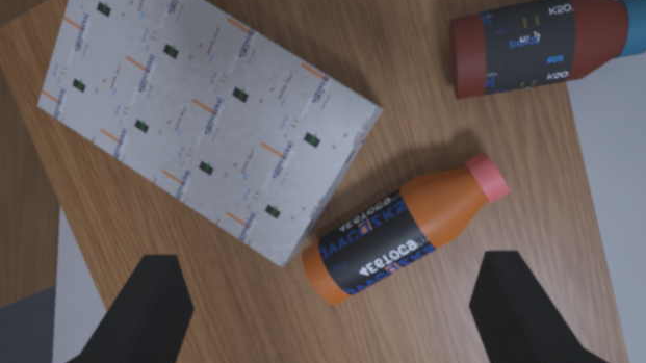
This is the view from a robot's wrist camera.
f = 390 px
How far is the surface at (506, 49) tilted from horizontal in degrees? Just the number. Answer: 7
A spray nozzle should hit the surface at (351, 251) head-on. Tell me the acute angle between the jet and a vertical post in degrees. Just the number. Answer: 19
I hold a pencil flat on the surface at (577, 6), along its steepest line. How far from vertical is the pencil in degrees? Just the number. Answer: 59
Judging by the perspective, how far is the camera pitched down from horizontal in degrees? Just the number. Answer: 74
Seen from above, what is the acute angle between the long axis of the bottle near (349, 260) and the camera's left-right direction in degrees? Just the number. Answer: 35
